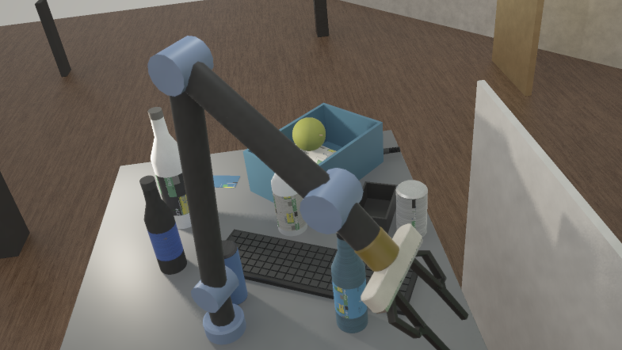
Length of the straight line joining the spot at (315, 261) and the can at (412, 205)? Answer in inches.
9.2
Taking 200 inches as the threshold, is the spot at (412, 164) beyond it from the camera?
nope
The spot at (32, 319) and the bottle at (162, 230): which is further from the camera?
spot at (32, 319)
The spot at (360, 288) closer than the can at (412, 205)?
yep
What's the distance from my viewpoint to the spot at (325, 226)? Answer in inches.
28.4
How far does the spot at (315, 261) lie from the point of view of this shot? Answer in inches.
47.2
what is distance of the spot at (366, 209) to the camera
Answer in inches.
53.2
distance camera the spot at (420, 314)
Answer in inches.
42.5
